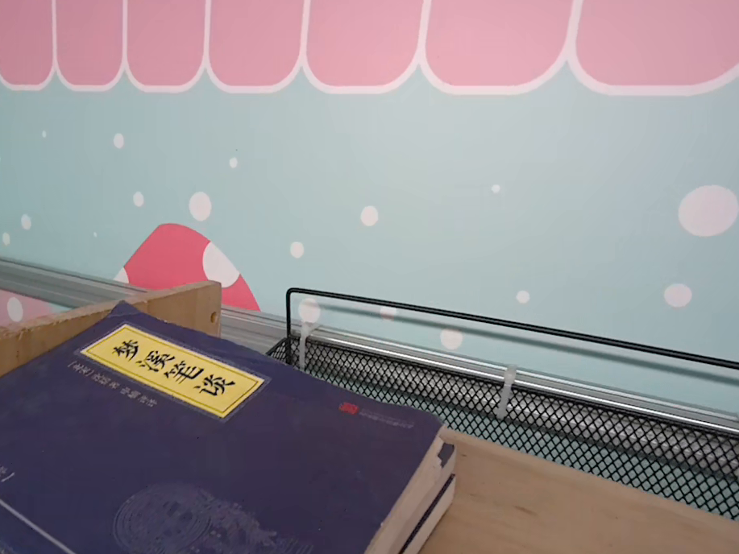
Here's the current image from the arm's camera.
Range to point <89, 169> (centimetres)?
58 centimetres

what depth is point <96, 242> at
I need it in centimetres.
59 centimetres

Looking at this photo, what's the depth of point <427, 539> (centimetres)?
22 centimetres

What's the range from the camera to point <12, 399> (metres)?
0.21 metres

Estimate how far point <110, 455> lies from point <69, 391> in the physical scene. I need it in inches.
2 inches

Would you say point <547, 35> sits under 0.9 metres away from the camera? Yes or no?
yes

